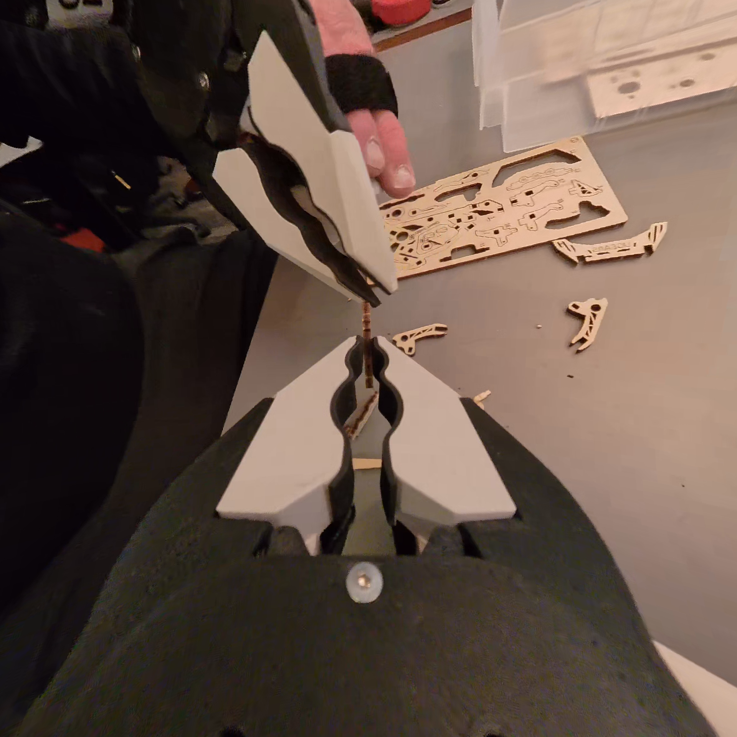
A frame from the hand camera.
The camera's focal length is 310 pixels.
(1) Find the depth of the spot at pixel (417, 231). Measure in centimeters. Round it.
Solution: 24
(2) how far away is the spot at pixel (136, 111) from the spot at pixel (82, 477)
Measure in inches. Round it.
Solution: 11
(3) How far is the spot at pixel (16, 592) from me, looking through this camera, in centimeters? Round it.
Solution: 21
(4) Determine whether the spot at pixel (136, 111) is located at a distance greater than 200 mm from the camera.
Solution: Yep
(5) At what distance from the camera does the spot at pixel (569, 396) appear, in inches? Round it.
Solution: 6
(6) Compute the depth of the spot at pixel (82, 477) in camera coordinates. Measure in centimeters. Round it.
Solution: 22
